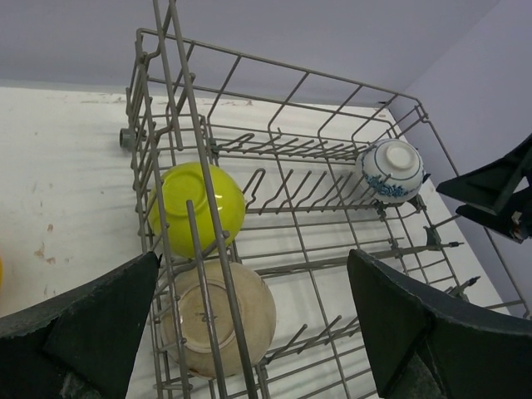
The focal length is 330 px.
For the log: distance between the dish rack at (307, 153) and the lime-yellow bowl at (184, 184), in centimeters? 31 cm
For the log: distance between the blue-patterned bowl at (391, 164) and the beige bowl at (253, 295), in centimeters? 33 cm
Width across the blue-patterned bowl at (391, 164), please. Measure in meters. 0.10 m
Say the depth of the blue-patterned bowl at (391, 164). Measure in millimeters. 511 mm
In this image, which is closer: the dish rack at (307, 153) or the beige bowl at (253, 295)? the beige bowl
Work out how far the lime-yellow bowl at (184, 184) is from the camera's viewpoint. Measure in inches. 13 in
